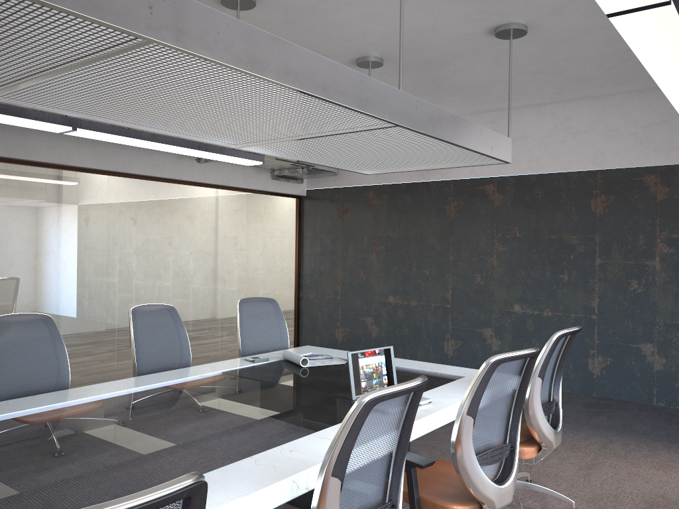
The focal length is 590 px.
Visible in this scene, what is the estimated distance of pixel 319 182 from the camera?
9006mm

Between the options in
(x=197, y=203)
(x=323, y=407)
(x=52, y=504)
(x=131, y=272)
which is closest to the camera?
(x=52, y=504)

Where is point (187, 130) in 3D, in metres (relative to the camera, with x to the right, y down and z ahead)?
(-0.94, -0.77, 3.65)

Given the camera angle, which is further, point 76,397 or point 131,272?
point 131,272

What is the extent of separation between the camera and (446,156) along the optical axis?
448cm

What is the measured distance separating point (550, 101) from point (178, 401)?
5530mm

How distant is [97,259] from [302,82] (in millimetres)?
4728

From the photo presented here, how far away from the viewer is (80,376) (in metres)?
6.40

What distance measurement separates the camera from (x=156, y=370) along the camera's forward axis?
423 cm

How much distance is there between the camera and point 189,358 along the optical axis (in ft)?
14.6

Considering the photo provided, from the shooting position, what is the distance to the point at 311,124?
11.2ft

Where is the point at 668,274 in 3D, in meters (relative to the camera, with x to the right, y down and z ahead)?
(3.44, 0.20, 6.16)

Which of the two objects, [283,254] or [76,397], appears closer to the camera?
[76,397]

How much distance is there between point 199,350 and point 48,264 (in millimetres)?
2307

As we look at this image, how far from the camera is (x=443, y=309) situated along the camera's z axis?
773 centimetres

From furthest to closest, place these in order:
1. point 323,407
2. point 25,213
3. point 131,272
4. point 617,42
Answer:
point 131,272 > point 25,213 > point 617,42 > point 323,407

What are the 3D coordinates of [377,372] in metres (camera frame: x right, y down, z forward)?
(0.22, 0.67, 3.34)

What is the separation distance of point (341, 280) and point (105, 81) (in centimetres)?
635

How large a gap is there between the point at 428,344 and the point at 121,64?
20.4 ft

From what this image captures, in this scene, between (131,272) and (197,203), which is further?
(197,203)

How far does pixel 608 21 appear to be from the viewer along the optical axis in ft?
14.6

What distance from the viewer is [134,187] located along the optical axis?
689cm

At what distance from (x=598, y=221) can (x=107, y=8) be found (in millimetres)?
5960
